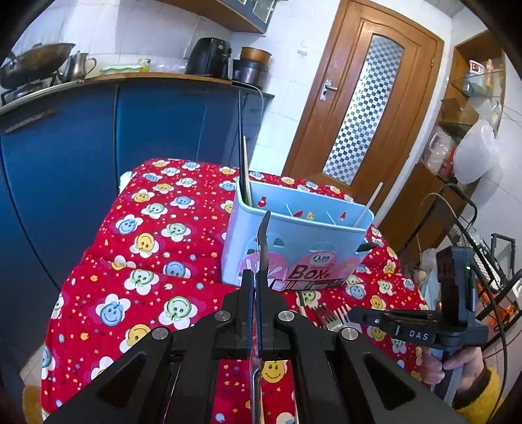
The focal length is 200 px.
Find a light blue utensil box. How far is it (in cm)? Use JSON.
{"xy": [312, 253], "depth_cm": 20.8}
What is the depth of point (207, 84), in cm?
71.9
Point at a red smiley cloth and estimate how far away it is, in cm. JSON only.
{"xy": [167, 222], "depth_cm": 27.9}
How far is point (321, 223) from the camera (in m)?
0.19
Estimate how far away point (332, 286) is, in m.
0.27
